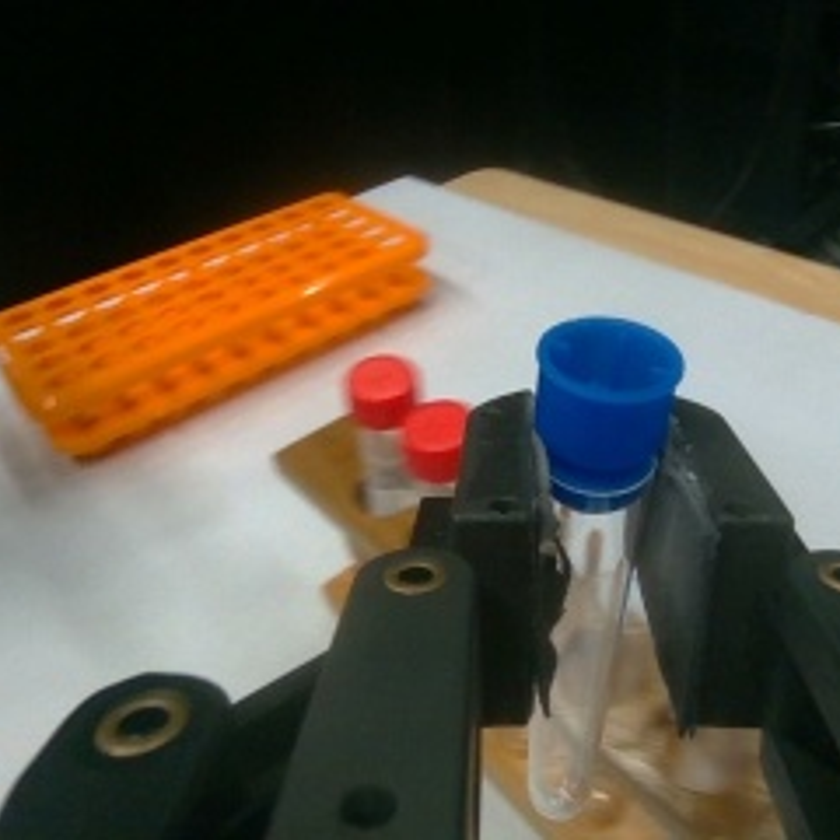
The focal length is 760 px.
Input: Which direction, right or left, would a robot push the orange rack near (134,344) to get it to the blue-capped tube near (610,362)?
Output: right
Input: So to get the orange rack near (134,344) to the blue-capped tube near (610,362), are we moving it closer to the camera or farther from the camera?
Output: closer
